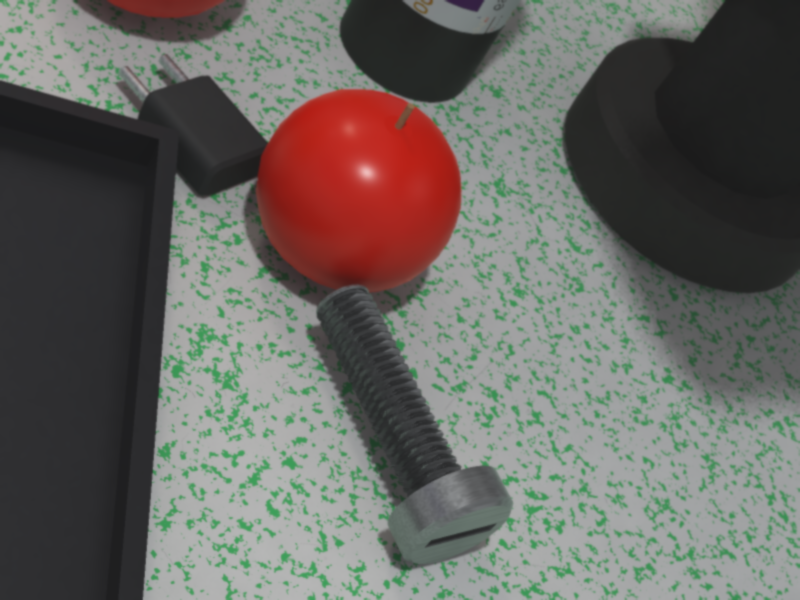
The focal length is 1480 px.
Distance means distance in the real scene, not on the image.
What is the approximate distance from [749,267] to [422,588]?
0.724 ft

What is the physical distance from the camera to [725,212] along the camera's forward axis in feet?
1.942

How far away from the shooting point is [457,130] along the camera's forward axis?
23.98 inches

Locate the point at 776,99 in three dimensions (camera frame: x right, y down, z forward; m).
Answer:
(0.145, -0.077, 0.570)

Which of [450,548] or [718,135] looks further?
[718,135]

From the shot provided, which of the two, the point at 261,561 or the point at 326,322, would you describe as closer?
the point at 261,561

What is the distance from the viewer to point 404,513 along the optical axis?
446 millimetres

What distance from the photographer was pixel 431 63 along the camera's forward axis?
0.594 m

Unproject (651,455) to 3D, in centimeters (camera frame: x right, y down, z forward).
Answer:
(9.2, 5.7, 54.0)

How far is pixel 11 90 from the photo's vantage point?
1.615 feet

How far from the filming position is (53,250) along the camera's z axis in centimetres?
47.7

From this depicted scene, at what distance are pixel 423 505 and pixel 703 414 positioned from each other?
0.544 ft

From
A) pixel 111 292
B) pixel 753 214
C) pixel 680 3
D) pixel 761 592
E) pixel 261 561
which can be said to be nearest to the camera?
pixel 261 561

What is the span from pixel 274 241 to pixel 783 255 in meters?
0.222

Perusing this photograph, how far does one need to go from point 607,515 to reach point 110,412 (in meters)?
0.177

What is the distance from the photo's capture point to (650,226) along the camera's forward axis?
0.596 m

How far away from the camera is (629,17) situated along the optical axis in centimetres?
72.1
